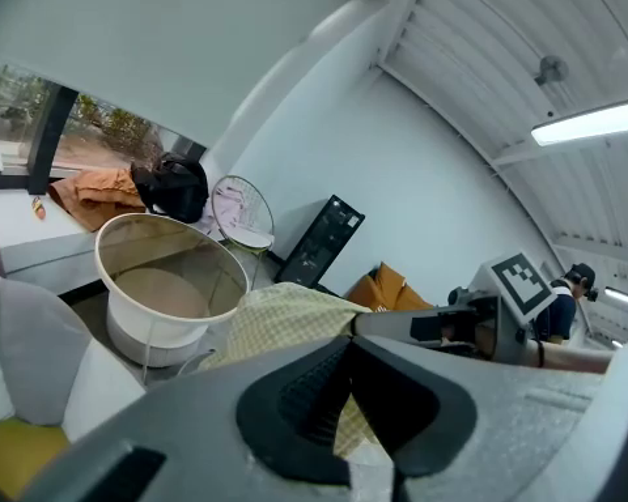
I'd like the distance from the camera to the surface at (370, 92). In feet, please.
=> 6.4 feet
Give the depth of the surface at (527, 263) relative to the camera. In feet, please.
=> 0.4 feet
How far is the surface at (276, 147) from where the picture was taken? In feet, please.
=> 5.1 feet
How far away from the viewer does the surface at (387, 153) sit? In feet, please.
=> 6.8 feet
